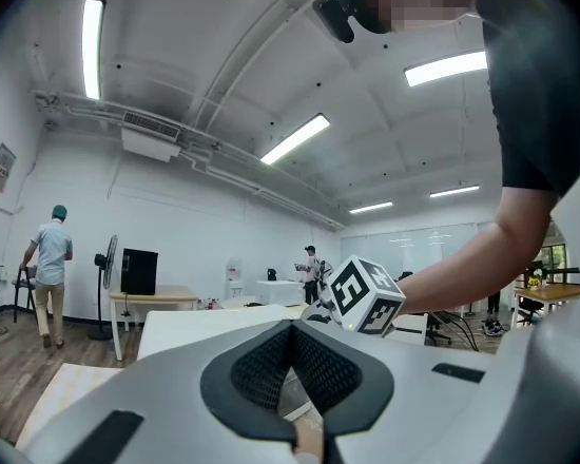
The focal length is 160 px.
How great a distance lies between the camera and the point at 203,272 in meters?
2.686

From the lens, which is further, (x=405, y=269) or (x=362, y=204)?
(x=362, y=204)

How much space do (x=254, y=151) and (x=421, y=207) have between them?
4937mm

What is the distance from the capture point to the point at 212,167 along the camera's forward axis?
8.097 feet

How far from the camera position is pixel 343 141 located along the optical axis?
2.973 meters

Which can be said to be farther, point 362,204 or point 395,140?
point 362,204

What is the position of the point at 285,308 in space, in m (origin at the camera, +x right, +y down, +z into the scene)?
(-0.016, 0.261, 0.508)

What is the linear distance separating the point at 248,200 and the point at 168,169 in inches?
70.22

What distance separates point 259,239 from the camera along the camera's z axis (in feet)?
11.952

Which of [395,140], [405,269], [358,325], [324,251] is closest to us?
[358,325]

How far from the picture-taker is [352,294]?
17.6cm

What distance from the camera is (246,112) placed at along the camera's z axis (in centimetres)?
226.5

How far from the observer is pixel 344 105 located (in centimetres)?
214.4

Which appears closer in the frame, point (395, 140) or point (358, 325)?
point (358, 325)

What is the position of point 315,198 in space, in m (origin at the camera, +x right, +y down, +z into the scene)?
(0.834, -1.080, 5.085)

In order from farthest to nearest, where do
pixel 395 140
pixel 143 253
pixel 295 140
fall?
pixel 395 140 > pixel 295 140 > pixel 143 253

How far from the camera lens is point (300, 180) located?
3.301 metres

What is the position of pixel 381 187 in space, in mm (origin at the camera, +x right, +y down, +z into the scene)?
(2634, -1322, 4205)

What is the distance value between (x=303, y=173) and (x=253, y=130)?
1887 mm

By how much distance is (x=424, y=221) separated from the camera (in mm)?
3924

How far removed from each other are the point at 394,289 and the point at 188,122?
3.211 meters

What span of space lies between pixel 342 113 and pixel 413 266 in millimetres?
4294
